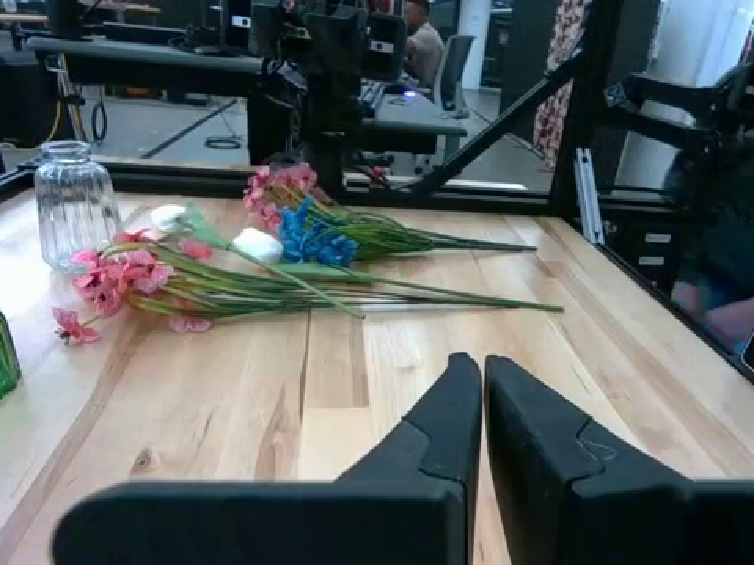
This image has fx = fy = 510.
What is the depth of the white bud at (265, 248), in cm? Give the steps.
Real size: about 4.7 cm
Opposite edges: (239, 235), (281, 256)
Size in the image = sqrt((281 - 239)^2 + (256 - 235)^2) = 47 px
Depth = focal length * real size / size in the image = 510 * 4.7 / 47 = 51.0 cm
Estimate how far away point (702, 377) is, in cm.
42.4
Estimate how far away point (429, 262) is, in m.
0.572
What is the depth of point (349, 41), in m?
0.486
